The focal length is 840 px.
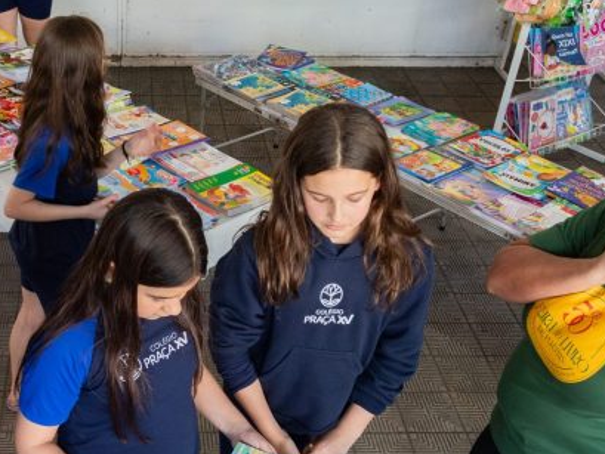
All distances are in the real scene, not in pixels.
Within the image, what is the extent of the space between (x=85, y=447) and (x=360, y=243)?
76 centimetres

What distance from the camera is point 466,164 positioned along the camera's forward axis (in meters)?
3.94

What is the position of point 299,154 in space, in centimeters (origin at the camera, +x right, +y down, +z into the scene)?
(-2, -16, 189)

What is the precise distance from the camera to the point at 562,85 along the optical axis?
18.3 feet

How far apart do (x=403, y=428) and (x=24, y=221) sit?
5.67 feet

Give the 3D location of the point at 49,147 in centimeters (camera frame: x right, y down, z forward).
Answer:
(-81, -26, 261)

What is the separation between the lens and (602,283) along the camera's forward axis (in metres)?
1.80

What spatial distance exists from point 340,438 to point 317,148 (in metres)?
0.76

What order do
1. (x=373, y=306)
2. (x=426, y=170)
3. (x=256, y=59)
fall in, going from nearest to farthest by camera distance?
1. (x=373, y=306)
2. (x=426, y=170)
3. (x=256, y=59)

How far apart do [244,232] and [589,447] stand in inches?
34.1

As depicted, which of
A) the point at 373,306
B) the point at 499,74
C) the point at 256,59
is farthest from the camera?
the point at 499,74

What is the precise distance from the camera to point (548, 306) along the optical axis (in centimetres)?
190

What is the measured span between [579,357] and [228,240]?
167cm

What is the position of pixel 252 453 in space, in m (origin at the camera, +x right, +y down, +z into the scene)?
(-0.11, 0.47, 1.73)

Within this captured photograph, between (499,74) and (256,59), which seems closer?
(256,59)

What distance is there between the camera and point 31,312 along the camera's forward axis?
3061 millimetres

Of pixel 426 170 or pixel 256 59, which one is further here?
pixel 256 59

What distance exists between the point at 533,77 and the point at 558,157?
0.83 meters

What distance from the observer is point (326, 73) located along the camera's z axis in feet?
15.0

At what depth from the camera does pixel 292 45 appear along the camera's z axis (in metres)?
6.41

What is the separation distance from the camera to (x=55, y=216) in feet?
8.81

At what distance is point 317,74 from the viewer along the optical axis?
452cm
